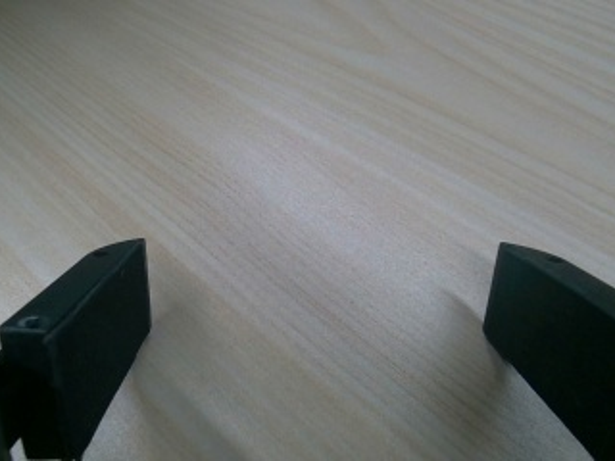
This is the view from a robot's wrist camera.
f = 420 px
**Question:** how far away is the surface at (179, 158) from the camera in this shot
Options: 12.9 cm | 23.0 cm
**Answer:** 12.9 cm

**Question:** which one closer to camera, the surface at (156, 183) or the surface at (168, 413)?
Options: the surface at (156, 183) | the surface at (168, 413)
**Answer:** the surface at (168, 413)

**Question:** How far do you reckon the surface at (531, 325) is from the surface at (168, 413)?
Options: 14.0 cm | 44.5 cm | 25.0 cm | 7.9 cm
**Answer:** 7.9 cm

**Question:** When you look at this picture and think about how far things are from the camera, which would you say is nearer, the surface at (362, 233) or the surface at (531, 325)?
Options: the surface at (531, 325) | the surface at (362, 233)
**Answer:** the surface at (531, 325)

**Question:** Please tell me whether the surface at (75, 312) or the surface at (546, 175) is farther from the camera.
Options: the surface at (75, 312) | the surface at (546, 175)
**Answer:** the surface at (546, 175)

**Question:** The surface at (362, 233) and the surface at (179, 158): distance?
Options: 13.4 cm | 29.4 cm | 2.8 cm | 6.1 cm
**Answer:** 6.1 cm

